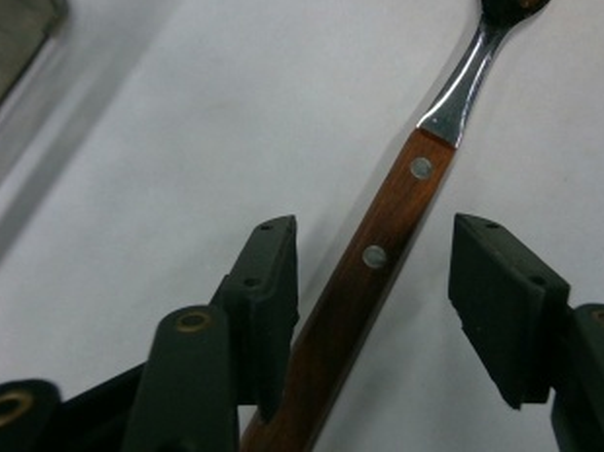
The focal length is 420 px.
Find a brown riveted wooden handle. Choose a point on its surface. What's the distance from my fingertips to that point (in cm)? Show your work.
Where the fingertips would meet: pixel (376, 246), depth: about 11.4 cm
Brown riveted wooden handle: pixel (341, 318), depth: about 11.0 cm
Ahead = object depth - fingertip depth = 11.0 - 11.4 = -0.4 cm
Right of the fingertips: about -0.9 cm
Down from the fingertips: about 1.9 cm
Total distance = sqrt(ahead^2 + right^2 + down^2) = sqrt((-0.4)^2 + (-0.9)^2 + 1.9^2) = 2.1 cm
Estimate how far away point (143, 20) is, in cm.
12.6
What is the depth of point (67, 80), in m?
0.12
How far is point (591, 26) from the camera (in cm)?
12.7
